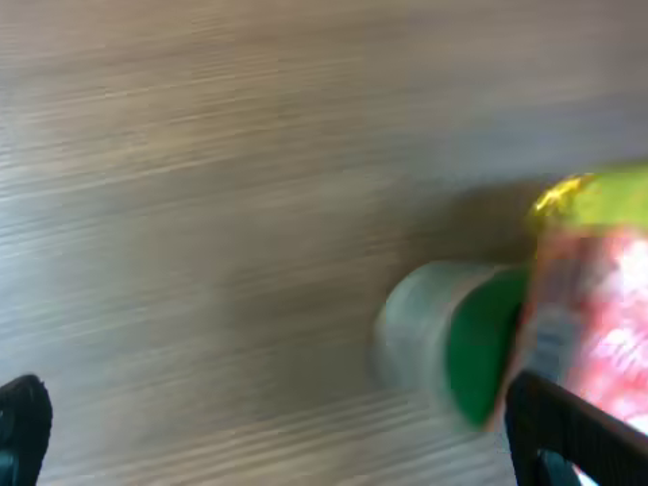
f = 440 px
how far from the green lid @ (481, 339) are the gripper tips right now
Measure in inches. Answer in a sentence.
Distance from the claw tips to the green lid @ (481, 339) is estimated at 3.3 in.

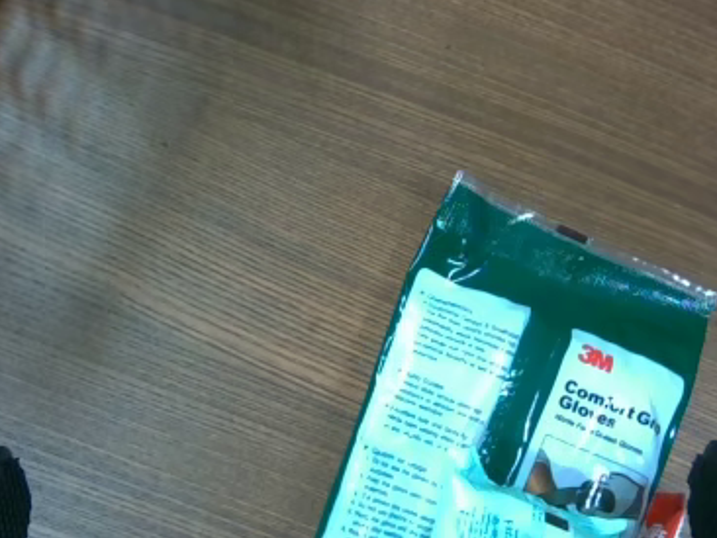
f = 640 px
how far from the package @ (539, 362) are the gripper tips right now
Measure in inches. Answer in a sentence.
Distance from the claw tips to the package @ (539, 362) is estimated at 7.5 in.

